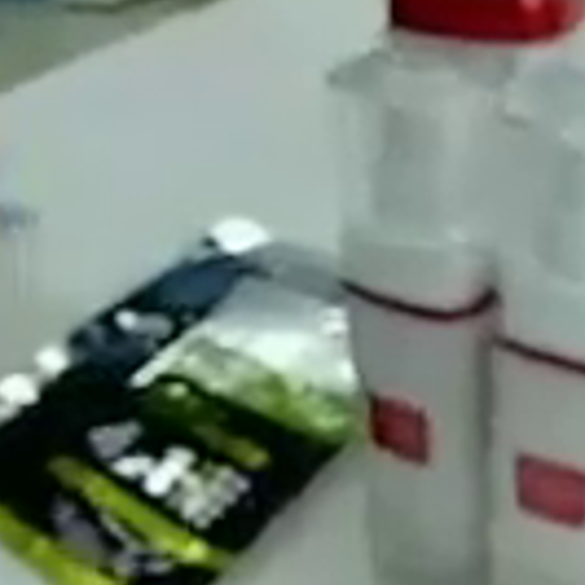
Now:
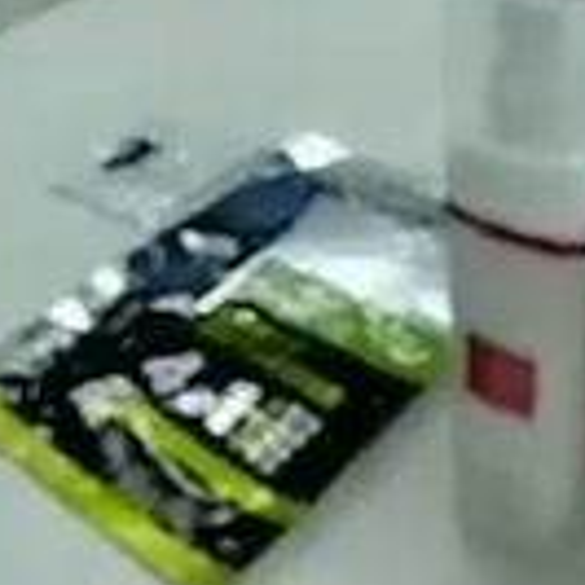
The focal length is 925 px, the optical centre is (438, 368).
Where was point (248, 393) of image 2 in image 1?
[182, 457]
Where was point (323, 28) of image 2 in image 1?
[247, 117]
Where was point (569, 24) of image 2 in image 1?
[443, 121]
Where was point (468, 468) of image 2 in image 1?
[378, 513]
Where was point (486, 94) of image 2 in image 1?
[372, 185]
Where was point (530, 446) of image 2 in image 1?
[429, 491]
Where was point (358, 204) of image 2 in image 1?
[279, 284]
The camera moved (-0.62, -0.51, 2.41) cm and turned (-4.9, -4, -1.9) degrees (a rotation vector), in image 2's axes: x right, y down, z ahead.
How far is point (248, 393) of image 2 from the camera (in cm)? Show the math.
Match in image 1: (182, 457)
Lens distortion: too large to triangulate
Depth by eye ~ 23.7 cm
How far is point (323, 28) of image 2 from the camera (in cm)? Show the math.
Match in image 1: (247, 117)
Lens distortion: too large to triangulate
Depth by eye ~ 44.0 cm
